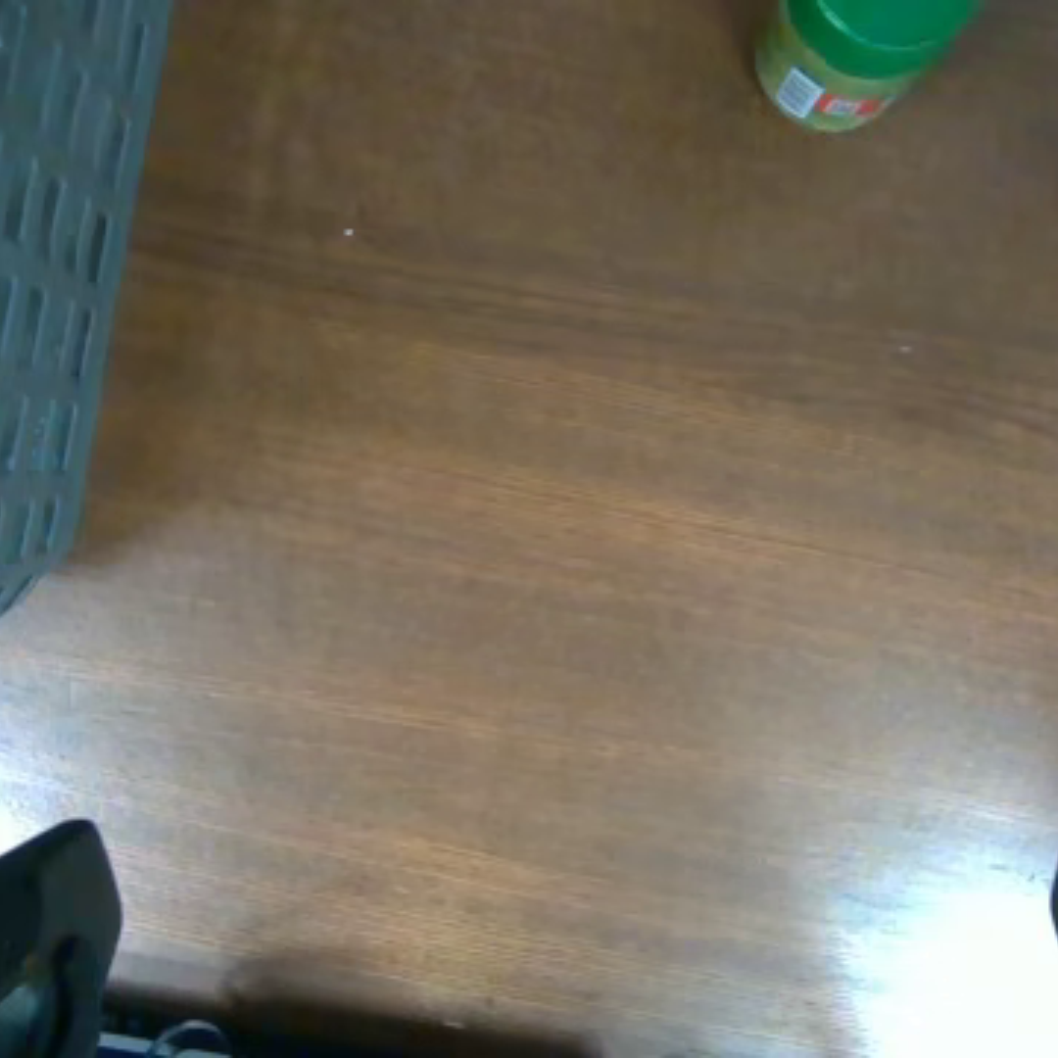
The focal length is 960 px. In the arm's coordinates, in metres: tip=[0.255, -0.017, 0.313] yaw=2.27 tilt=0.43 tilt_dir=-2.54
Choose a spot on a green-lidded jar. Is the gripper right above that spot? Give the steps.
Green-lidded jar: at (847, 48)
Spot straight below the gripper: (560, 589)
Gap right in the image: about 0.102 m
Gap up in the image: about 0.203 m
Image right, in the arm's axes = (cos(yaw), sin(yaw)) = (cos(2.27), sin(2.27)) = (-0.644, 0.765)
Image up, in the arm's axes = (-sin(yaw), cos(yaw)) = (-0.765, -0.644)
Move = gap right * image right + gap up * image up = 0.102 * (-0.644, 0.765) + 0.203 * (-0.765, -0.644) = (-0.221, -0.053) m
Target = tip + move = (0.255, -0.017) + (-0.221, -0.053) = (0.034, -0.070) m
Distance to move = sqrt((-0.221)^2 + (-0.053)^2) = 0.227 m
Lined up (within 0.02 m)? 0.227 >= 0.02, so no
